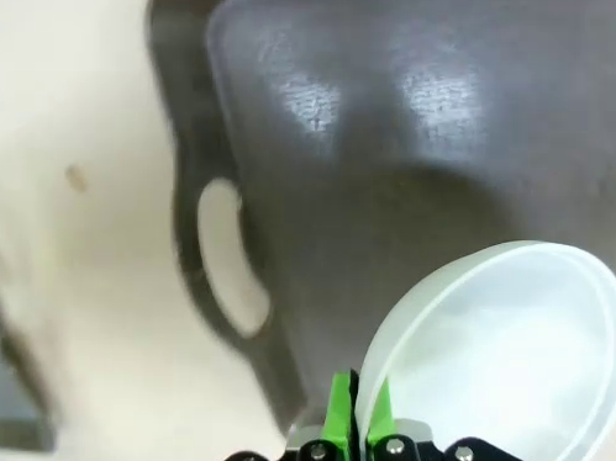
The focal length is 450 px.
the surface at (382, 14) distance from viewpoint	19.1 centimeters
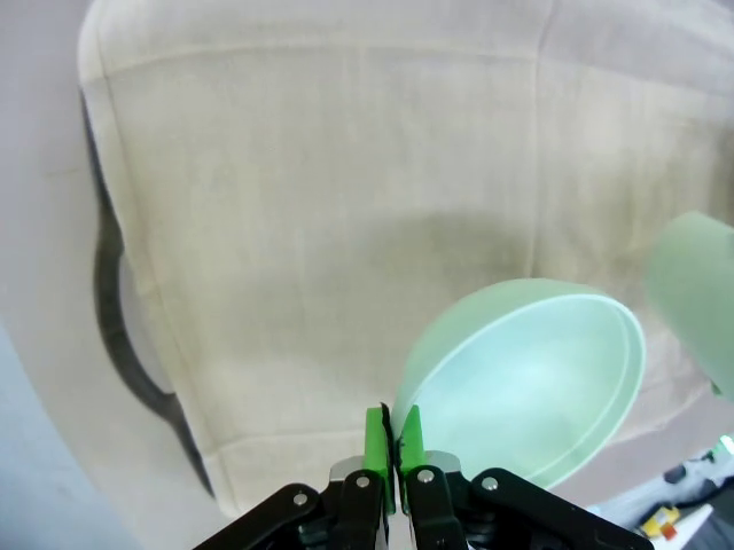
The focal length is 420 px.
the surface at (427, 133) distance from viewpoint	17.9 centimeters
